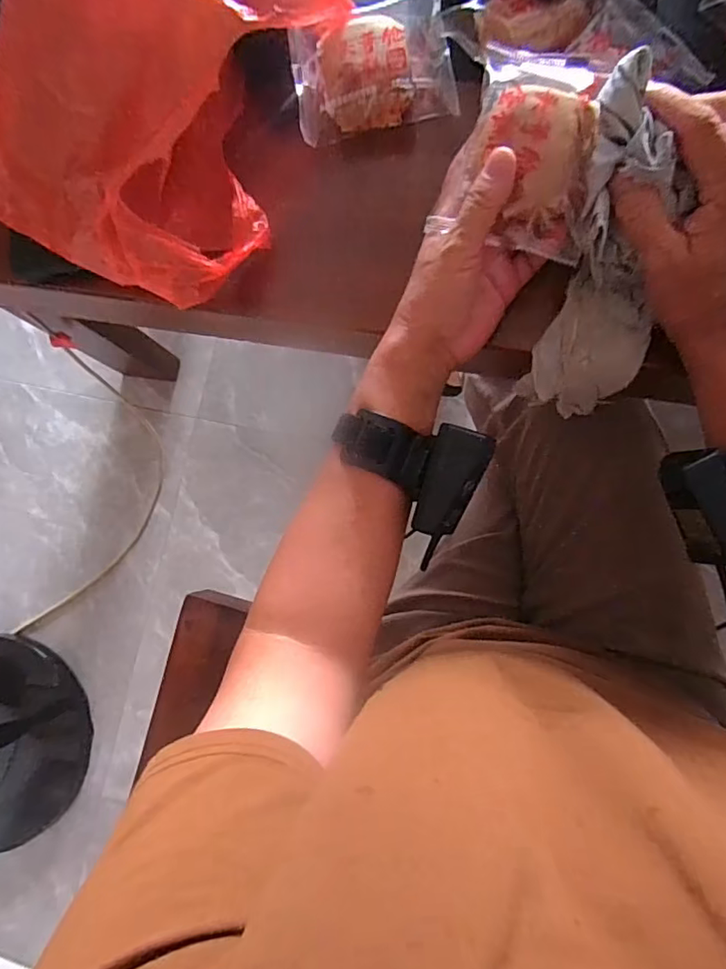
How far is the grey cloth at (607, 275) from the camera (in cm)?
34.0
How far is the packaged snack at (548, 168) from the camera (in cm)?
32.2
